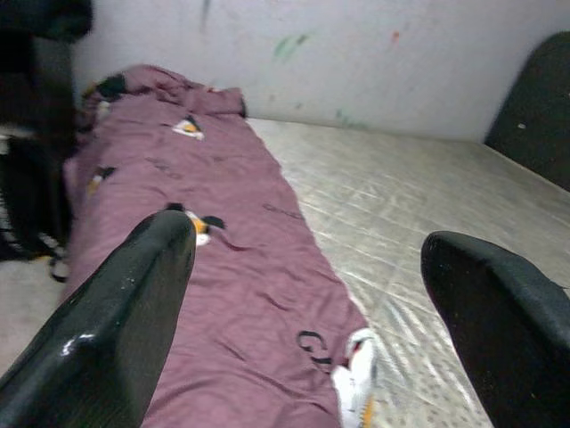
Seen from the camera, the point at (392,188) lies at a depth of 114cm.
Seen from the camera, the point at (344,182) lies at a depth of 110cm.
Seen from the camera, the point at (340,147) lies at a depth of 135cm.
